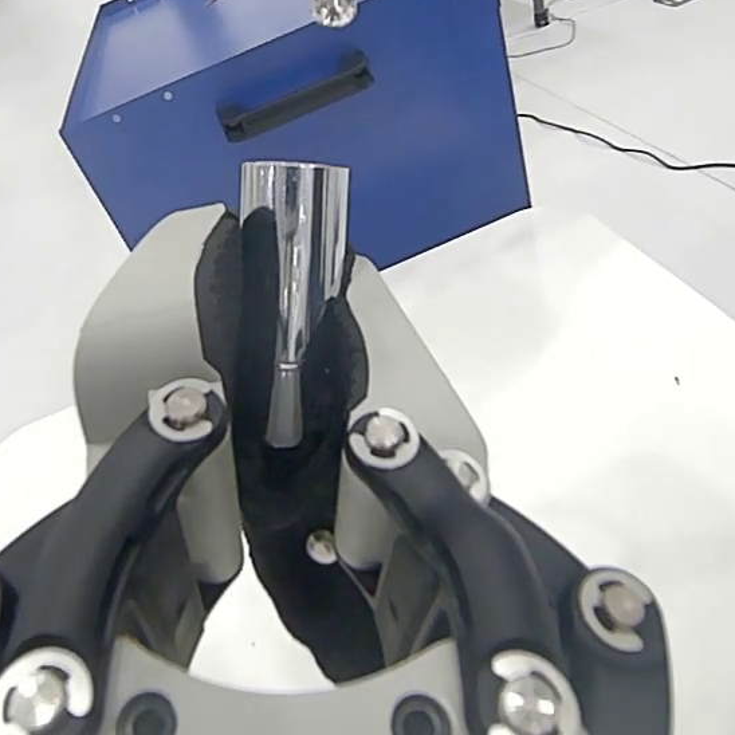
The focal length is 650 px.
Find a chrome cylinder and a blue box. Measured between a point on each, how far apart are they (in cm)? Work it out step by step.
Chrome cylinder: pixel (303, 201), depth ≈ 11.0 cm
Blue box: pixel (213, 69), depth ≈ 55.9 cm
Difference across the image ≈ 18.1 cm
Depth difference = 55.9 - 11.0 = 44.9 cm
Straight-line distance = √(difference across the image² + depth difference²) = √(18.1² + 44.9²) = 48.4 cm
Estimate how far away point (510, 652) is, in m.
0.06
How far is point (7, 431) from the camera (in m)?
1.61
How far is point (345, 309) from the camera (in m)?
0.11
